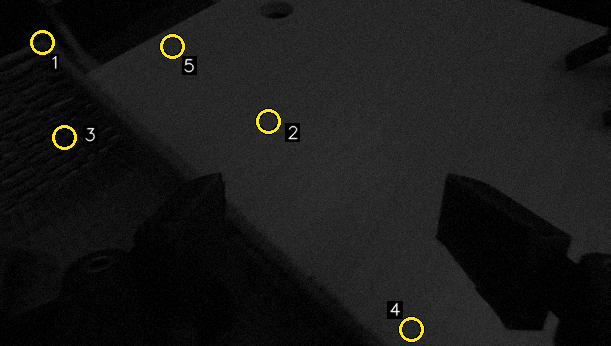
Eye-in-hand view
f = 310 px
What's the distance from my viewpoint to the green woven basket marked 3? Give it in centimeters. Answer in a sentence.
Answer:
It's about 26 cm away.
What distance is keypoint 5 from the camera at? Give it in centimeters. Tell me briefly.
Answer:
Roughly 41 cm.
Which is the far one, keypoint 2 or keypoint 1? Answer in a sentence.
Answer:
Keypoint 2, it's more distant.
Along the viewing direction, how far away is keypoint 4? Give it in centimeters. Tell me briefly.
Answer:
Maybe 22 cm.
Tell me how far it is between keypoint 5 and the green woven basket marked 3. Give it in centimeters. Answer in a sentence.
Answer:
I'd say 20 cm.
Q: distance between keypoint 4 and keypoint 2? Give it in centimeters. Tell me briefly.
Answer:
About 23 cm apart.
